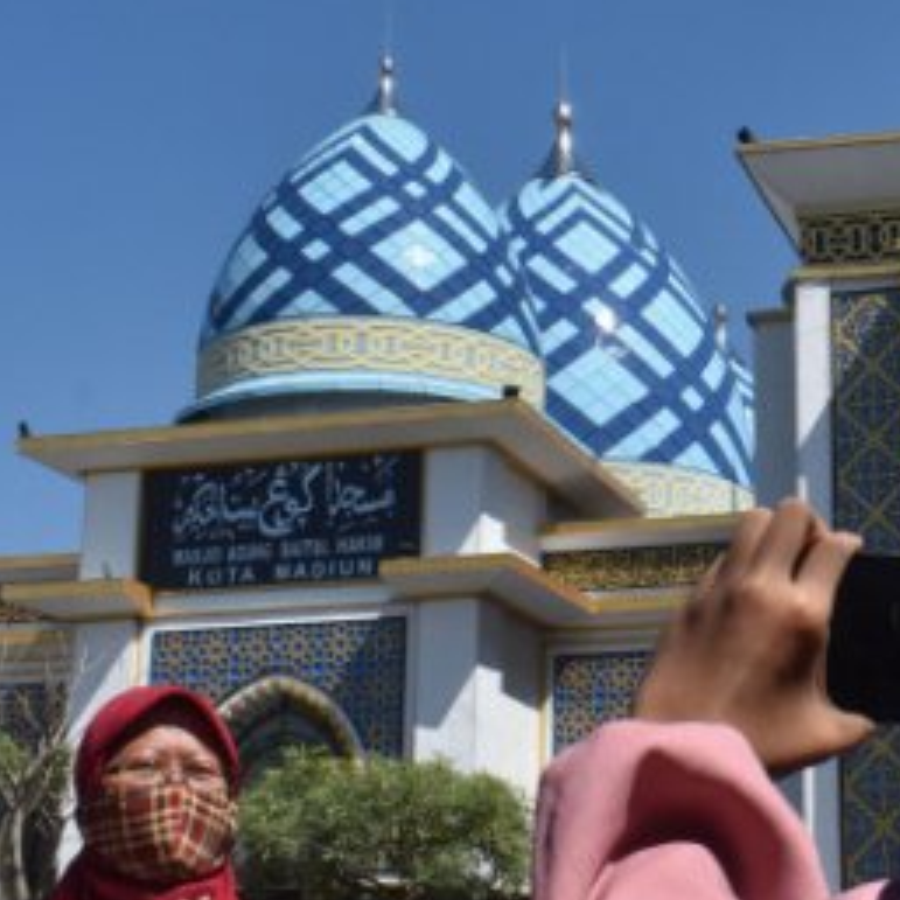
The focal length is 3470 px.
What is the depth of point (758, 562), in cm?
358.5
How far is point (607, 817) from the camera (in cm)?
355.3
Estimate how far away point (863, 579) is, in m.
3.59
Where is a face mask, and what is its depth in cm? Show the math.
Pixel: (159, 828)
Edge pixels: (82, 824), (236, 831)
Apparent size = √((236 - 82)² + (831 - 824)²) = 154 px
Real size ≈ 20.0 cm
Distance from the camera = focal length · real size / apparent size = 3470 · 20.0 / 154 = 450.6 cm
